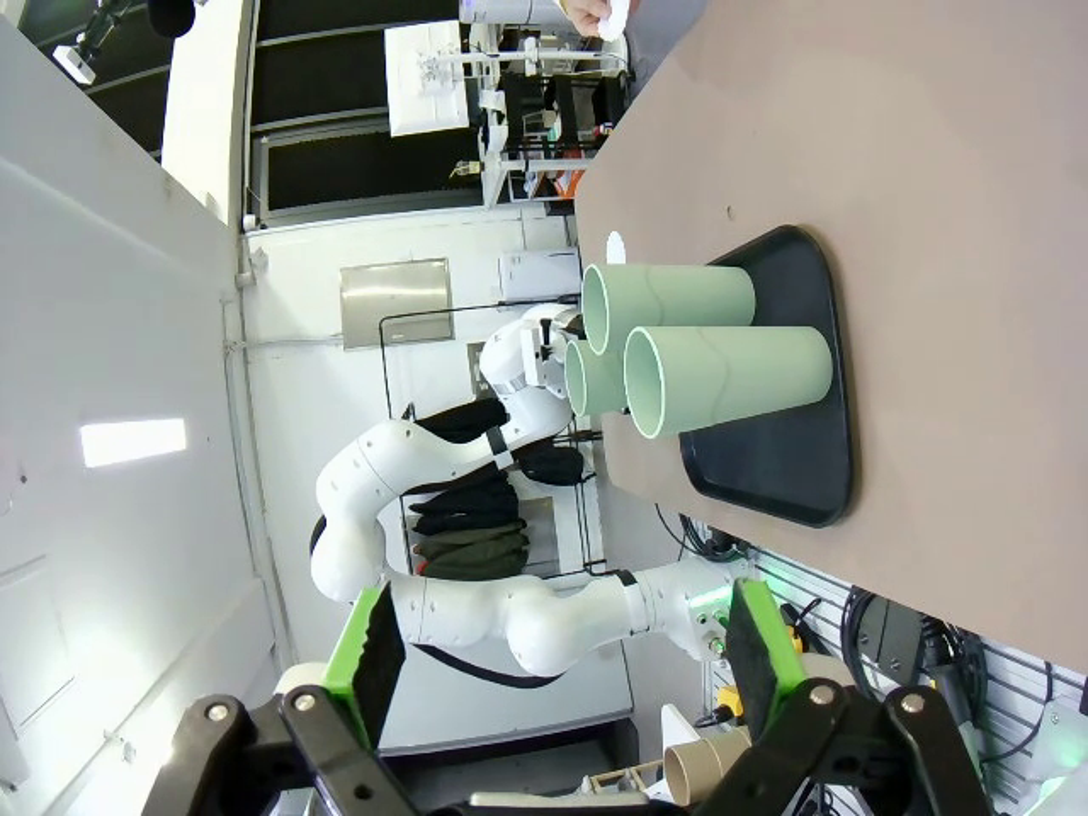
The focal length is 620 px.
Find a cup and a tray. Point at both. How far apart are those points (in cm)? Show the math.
Cup: at (629, 296), depth: about 53.6 cm
Tray: at (784, 463), depth: about 56.9 cm
Difference across the image: about 21.7 cm
Depth difference = 56.9 - 53.6 = 3.3 cm
Distance = sqrt(difference across the image^2 + depth difference^2) = sqrt(21.7^2 + 3.3^2) = 21.9 cm
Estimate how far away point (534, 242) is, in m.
4.31
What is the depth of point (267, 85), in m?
3.75
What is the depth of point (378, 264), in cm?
408.2
